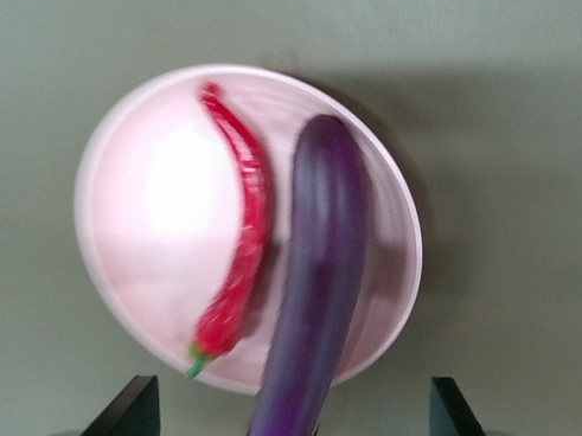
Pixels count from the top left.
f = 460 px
Point to the pink plate. If something is missing from the image, reply "None".
Answer:
[132, 210]
Please state the horizontal and vertical adjustment that aligns the gripper's axis with the eggplant seen at [311, 293]. I need it in m. No need to be exact. If something is missing from the image, reply "None".
Answer:
Right: 0.00 m and up: 0.02 m
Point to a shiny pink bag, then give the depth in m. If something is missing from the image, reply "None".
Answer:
None
